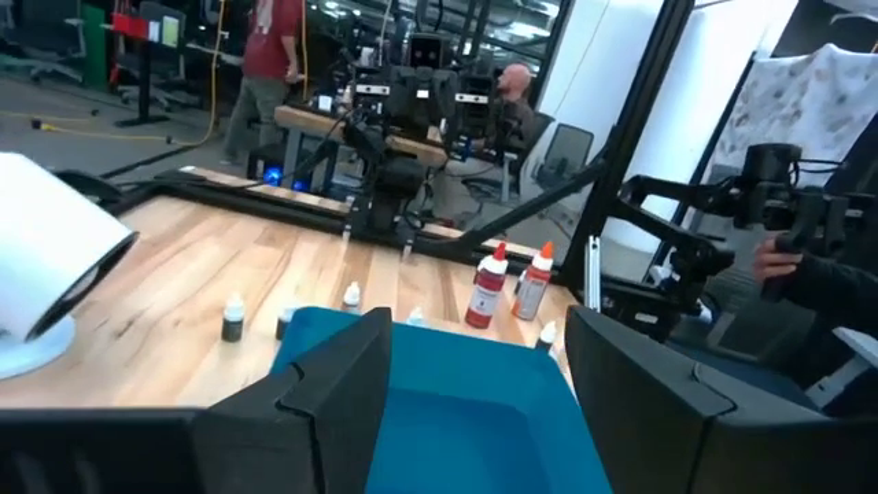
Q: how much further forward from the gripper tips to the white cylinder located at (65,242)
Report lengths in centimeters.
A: 19.8 centimeters
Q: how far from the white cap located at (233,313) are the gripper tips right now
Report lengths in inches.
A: 15.4 inches
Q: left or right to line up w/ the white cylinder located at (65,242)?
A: Left
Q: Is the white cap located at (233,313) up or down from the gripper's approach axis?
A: Down
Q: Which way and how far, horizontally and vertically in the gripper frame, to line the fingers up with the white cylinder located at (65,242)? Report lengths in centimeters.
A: Left 27.9 centimeters; down 4.5 centimeters
